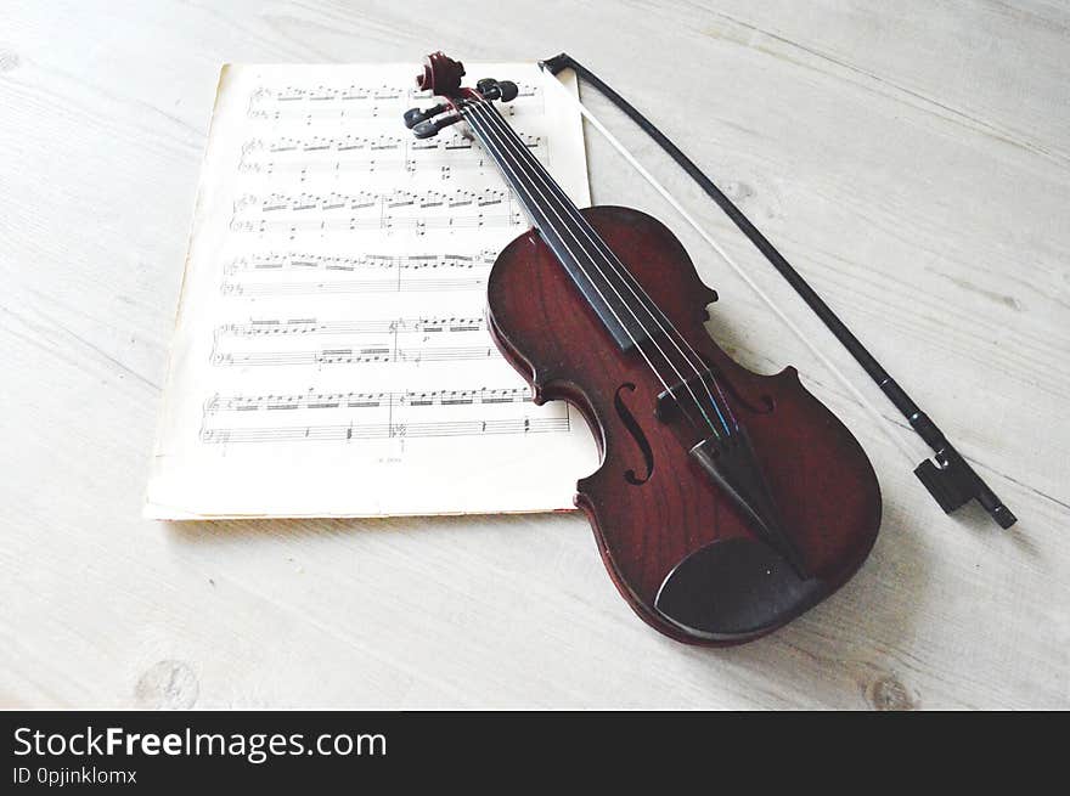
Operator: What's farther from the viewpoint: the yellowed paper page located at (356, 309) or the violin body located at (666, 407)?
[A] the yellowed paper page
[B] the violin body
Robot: [A] the yellowed paper page
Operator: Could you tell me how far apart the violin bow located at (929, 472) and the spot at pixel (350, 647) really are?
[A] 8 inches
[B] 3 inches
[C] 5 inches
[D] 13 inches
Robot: [D] 13 inches
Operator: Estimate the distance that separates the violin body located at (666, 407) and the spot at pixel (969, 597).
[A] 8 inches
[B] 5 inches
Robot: [A] 8 inches
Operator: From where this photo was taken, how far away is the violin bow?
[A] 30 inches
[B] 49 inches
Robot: [A] 30 inches
